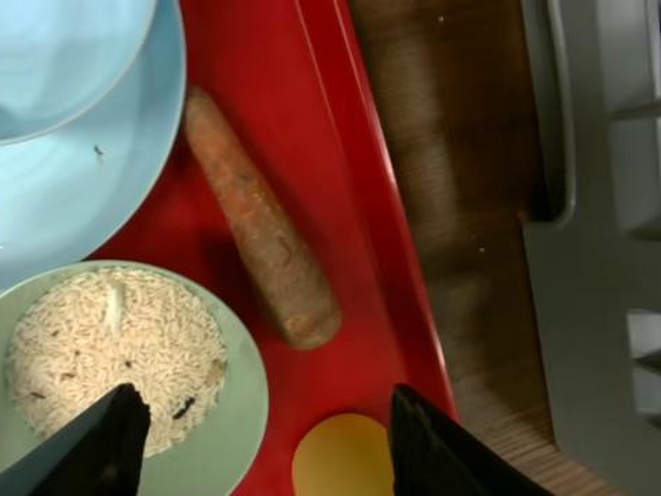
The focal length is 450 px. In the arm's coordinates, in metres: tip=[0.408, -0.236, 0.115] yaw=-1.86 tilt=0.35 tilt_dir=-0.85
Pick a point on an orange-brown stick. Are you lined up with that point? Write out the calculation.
Orange-brown stick: at (292, 287)
Going straight down, the gripper lands at: (218, 279)
Gap right in the picture ≈ 0.028 m
Gap up in the picture ≈ 0.003 m
Picture right, in the arm's axes = (cos(yaw), sin(yaw)) = (cos(-1.86), sin(-1.86)) = (-0.285, -0.958)
Picture up, in the arm's axes = (-sin(yaw), cos(yaw)) = (0.958, -0.285)
Move = gap right × picture right + gap up × picture up = 0.028 × (-0.285, -0.958) + 0.003 × (0.958, -0.285) = (-0.005, -0.028) m
Target = tip + move = (0.408, -0.236) + (-0.005, -0.028) = (0.403, -0.264) m
Distance to move = √((-0.005)² + (-0.028)²) = 0.028 m
Lined up (within 0.02 m)? 0.028 ≥ 0.02, so no
